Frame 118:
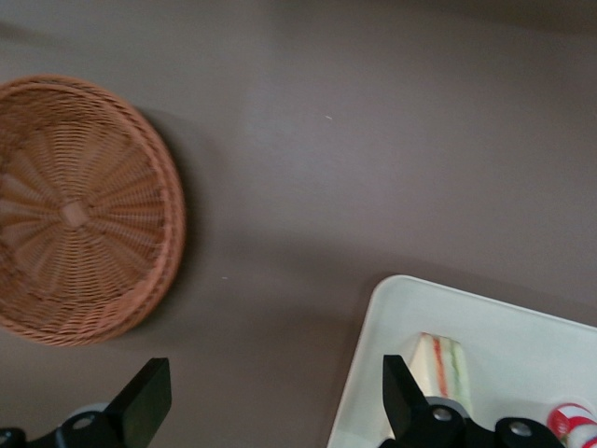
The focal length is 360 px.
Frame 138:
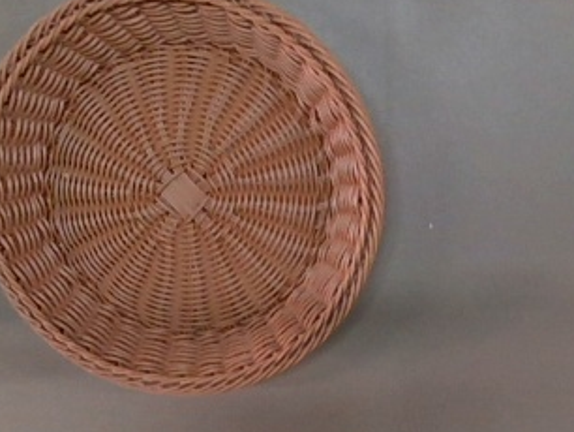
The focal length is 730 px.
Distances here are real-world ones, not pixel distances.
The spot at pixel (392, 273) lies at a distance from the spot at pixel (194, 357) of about 7 inches.
